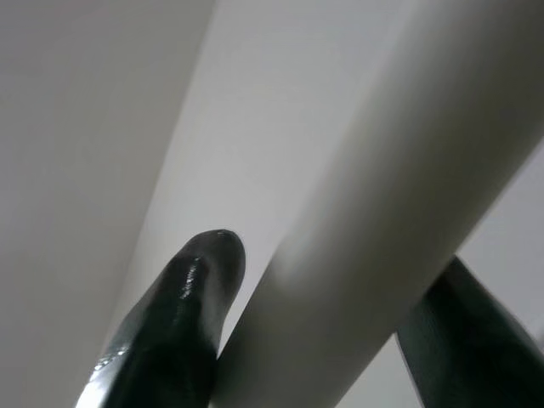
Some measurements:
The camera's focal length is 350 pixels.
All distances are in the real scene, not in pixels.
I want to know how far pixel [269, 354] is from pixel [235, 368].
1.1 centimeters
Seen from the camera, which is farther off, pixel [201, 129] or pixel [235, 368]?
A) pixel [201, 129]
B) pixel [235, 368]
A) pixel [201, 129]
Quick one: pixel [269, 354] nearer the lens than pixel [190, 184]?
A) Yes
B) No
A) Yes
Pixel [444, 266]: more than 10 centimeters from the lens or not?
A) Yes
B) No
B) No
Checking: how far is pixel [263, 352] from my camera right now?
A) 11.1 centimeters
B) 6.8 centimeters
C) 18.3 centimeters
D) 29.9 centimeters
B) 6.8 centimeters
